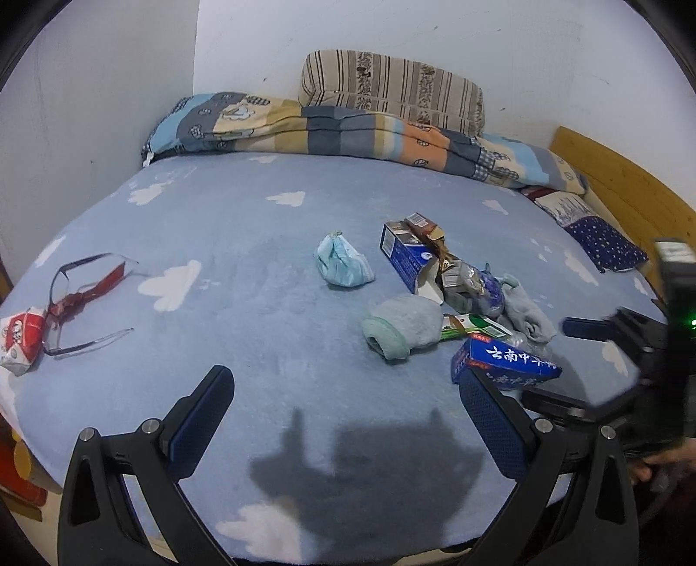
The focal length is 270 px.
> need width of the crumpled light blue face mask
~7.5 centimetres
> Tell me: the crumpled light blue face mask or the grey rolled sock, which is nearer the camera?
The grey rolled sock
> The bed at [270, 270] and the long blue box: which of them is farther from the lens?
The bed
